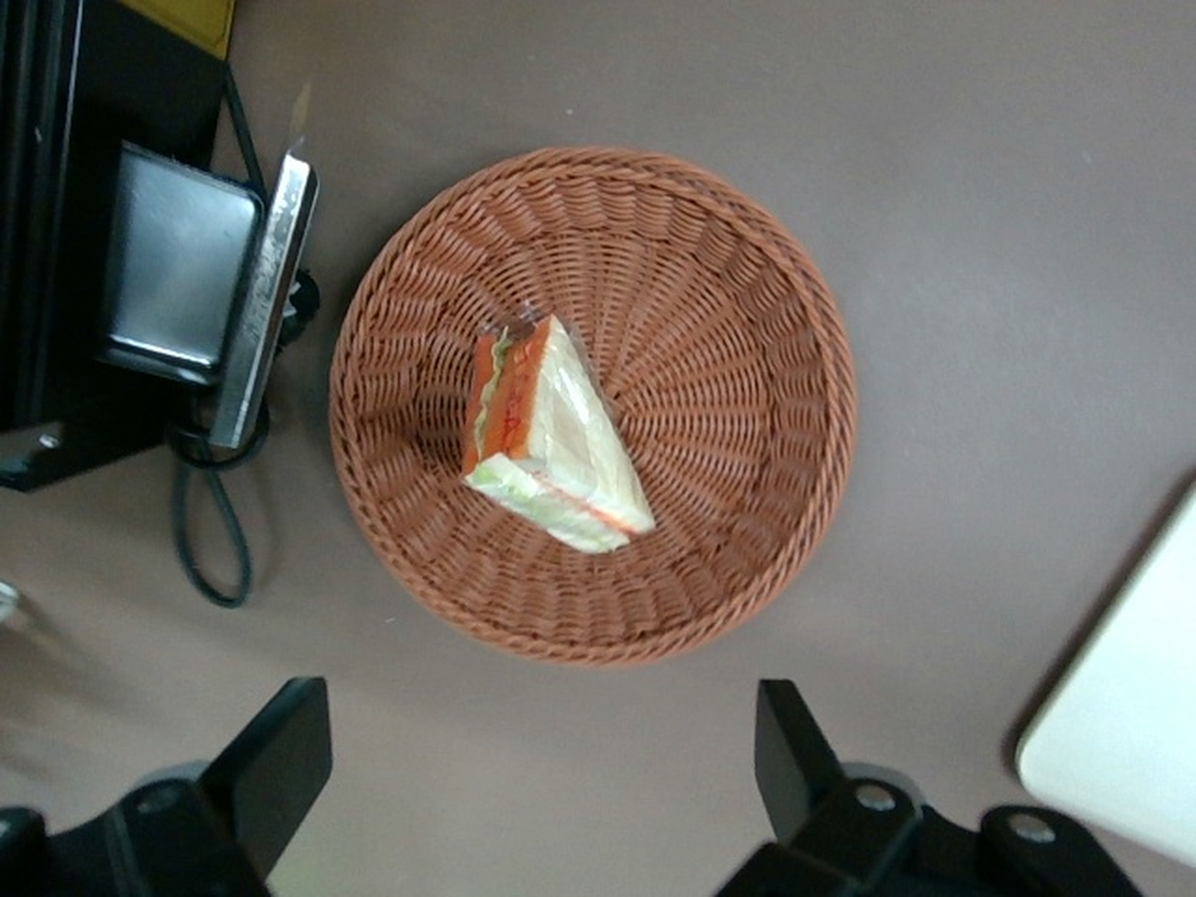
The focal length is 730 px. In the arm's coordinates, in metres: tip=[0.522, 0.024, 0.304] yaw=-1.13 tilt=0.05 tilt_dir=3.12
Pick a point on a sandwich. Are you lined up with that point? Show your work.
Sandwich: pixel (550, 440)
Where the gripper would land: (584, 480)
Gap right in the image ≈ -0.015 m
Gap up in the image ≈ 0.024 m
Image right, in the arm's axes = (cos(yaw), sin(yaw)) = (cos(-1.13), sin(-1.13)) = (0.427, -0.904)
Image up, in the arm's axes = (-sin(yaw), cos(yaw)) = (0.904, 0.427)
Move = gap right * image right + gap up * image up = -0.015 * (0.427, -0.904) + 0.024 * (0.904, 0.427) = (0.015, 0.024) m
Goal = tip + move = (0.522, 0.024) + (0.015, 0.024) = (0.537, 0.048) m
Length of the move = sqrt(0.015^2 + 0.024^2) = 0.028 m
Lined up (within 0.02 m)? 0.028 >= 0.02, so no
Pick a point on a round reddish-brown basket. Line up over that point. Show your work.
Round reddish-brown basket: pixel (746, 374)
Where the gripper would land: (584, 480)
Gap right in the image ≈ 0.094 m
Gap up in the image ≈ 0.044 m
Image right, in the arm's axes = (cos(yaw), sin(yaw)) = (cos(-1.13), sin(-1.13)) = (0.427, -0.904)
Image up, in the arm's axes = (-sin(yaw), cos(yaw)) = (0.904, 0.427)
Move = gap right * image right + gap up * image up = 0.094 * (0.427, -0.904) + 0.044 * (0.904, 0.427) = (0.080, -0.066) m
Goal = tip + move = (0.522, 0.024) + (0.080, -0.066) = (0.602, -0.042) m
Length of the move = sqrt(0.080^2 + (-0.066)^2) = 0.104 m
Already lined up (within 0.02 m)? 0.104 >= 0.02, so no
